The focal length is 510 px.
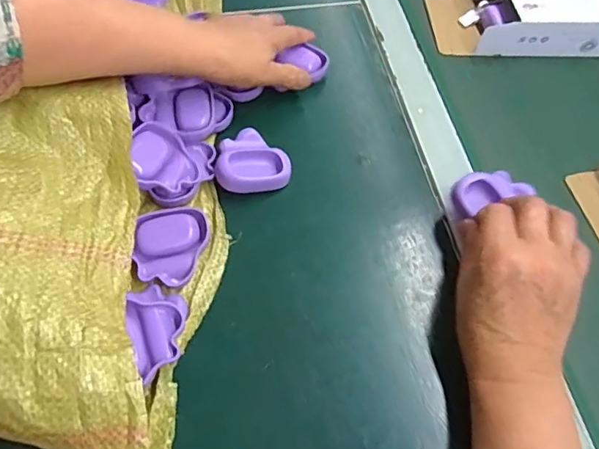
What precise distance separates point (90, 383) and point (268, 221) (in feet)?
0.59

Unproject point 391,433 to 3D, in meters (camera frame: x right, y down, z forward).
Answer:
(0.061, 0.136, 0.350)

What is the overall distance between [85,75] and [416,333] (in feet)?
1.01

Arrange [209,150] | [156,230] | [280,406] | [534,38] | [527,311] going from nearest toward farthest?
[527,311], [280,406], [156,230], [209,150], [534,38]

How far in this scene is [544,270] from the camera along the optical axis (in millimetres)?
324

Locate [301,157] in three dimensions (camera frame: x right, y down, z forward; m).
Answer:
(0.002, -0.061, 0.457)

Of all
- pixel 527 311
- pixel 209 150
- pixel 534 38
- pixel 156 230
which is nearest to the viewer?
pixel 527 311

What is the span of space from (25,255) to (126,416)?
115mm

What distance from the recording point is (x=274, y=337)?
0.39 m

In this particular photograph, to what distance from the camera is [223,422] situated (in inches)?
14.17

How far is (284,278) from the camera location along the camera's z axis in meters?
0.40

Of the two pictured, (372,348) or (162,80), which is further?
(162,80)

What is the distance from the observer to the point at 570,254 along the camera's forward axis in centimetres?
33.3

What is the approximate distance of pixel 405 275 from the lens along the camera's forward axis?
403 millimetres

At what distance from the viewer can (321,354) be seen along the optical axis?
0.38 metres

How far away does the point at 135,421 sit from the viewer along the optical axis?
0.30m

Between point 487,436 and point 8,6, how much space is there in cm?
38.3

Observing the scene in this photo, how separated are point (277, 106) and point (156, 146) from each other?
126 millimetres

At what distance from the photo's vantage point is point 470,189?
1.288 ft

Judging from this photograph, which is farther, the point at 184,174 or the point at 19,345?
the point at 184,174

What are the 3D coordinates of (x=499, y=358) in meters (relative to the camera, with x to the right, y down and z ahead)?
(0.125, 0.082, 0.327)

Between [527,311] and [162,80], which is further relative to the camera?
[162,80]

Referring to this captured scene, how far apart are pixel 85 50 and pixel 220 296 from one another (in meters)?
0.20
